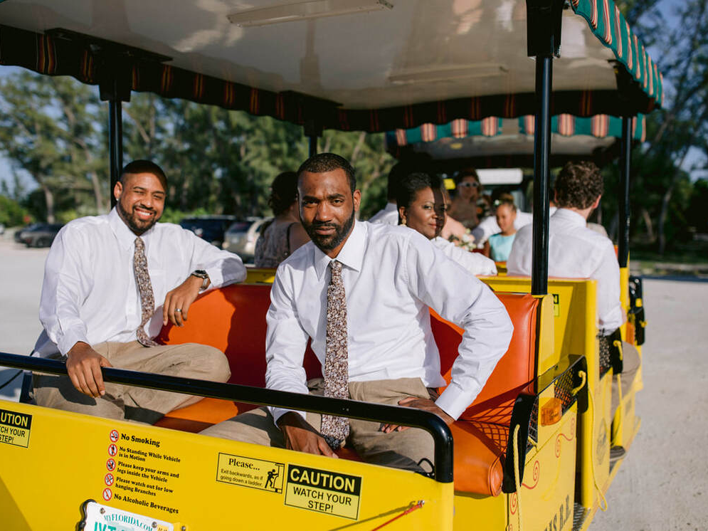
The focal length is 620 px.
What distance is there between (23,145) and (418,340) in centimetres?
4815

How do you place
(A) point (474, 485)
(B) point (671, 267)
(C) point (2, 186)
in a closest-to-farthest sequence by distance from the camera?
(A) point (474, 485), (B) point (671, 267), (C) point (2, 186)

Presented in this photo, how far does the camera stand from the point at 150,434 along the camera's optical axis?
207cm

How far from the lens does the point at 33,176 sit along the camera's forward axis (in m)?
46.6

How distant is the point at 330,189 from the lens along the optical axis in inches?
97.5

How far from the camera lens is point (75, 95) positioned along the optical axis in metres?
42.3

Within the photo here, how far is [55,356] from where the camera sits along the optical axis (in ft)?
10.3

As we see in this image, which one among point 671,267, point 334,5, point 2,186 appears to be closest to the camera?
point 334,5

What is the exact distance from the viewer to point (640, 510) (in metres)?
3.67

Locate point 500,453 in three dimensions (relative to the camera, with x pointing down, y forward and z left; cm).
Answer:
(70, 232, -55)

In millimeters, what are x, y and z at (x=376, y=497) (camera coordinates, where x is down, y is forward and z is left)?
(643, 1729, -61)

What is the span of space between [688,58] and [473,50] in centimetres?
2445

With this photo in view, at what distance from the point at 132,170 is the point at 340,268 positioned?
1.44 m

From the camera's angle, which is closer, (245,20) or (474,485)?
(474,485)

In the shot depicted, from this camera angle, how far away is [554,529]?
2661mm

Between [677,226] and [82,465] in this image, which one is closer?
[82,465]

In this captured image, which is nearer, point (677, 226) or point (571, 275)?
point (571, 275)

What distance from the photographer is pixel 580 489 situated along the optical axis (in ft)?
10.7

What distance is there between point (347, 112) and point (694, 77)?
23718 millimetres

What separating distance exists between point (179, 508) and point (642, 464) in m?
3.56

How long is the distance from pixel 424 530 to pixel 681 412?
4.63 m

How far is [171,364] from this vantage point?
10.3ft

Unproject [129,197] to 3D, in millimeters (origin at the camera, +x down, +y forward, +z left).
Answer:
(-358, 3293, 1183)
